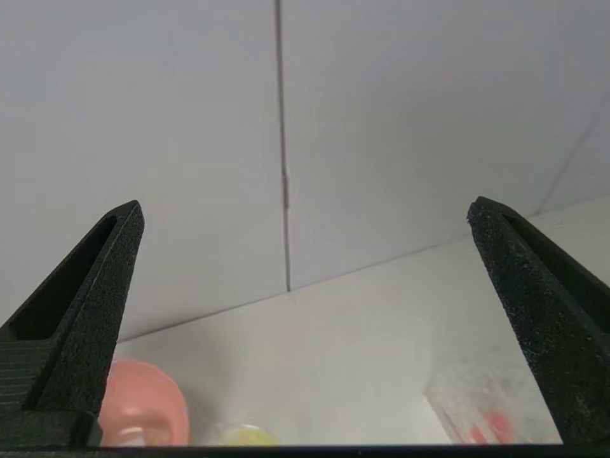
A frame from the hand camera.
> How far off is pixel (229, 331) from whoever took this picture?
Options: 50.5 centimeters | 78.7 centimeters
50.5 centimeters
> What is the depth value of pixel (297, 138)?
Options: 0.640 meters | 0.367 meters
0.367 meters
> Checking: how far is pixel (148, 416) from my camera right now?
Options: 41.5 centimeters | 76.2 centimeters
41.5 centimeters
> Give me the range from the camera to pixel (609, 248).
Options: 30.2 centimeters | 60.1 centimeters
60.1 centimeters
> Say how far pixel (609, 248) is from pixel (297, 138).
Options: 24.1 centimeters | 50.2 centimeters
50.2 centimeters
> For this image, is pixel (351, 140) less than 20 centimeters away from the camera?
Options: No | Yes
No
